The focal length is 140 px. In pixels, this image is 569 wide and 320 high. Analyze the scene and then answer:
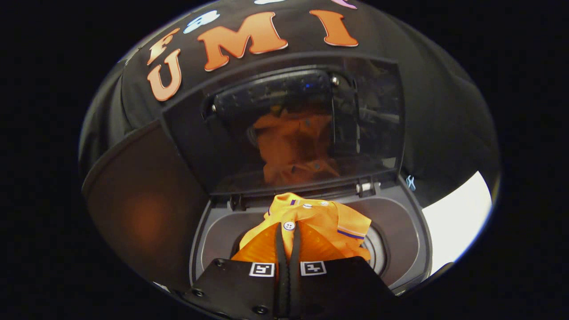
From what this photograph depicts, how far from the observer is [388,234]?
0.564 feet

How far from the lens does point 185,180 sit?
0.24m

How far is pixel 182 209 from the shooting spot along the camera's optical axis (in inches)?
8.57

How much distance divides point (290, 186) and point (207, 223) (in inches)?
7.58

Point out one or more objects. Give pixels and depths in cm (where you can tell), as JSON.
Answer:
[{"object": "dark panel", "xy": [142, 209]}, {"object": "top-loading washing machine", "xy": [402, 218], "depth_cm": 15.0}, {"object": "orange shirt", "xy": [326, 220]}]

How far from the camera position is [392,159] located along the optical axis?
0.654 feet

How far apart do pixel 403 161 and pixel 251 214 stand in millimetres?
1082

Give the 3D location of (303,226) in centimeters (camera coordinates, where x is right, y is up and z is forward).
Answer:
(1.4, -6.6, 11.5)

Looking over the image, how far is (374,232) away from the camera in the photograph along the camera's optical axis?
205mm

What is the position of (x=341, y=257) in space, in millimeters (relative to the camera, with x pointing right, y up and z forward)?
(34, -70, 67)

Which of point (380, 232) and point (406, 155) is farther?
point (406, 155)

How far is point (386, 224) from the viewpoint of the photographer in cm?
18.4

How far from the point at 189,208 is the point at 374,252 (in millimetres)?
380

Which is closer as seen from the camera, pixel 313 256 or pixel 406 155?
pixel 313 256

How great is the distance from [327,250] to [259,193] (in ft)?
0.64

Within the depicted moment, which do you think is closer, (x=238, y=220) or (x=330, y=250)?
(x=330, y=250)

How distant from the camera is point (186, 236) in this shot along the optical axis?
0.20 m

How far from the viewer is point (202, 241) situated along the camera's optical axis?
189 millimetres
